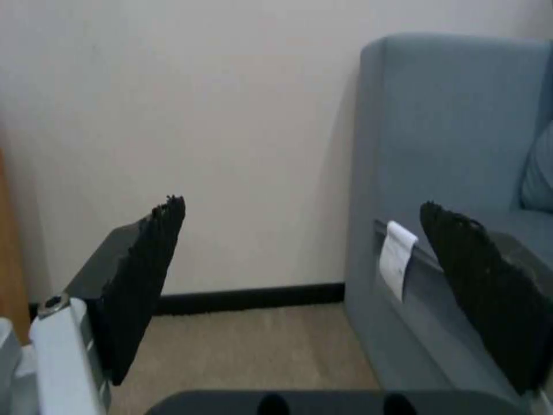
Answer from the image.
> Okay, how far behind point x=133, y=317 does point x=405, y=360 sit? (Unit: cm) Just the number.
42.4
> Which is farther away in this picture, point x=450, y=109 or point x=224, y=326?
point x=224, y=326
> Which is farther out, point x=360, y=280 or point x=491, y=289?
point x=360, y=280
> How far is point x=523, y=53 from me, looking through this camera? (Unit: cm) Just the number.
63.6
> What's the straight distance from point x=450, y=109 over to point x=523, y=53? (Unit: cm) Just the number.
19.0
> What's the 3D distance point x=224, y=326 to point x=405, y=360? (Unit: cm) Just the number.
46.2
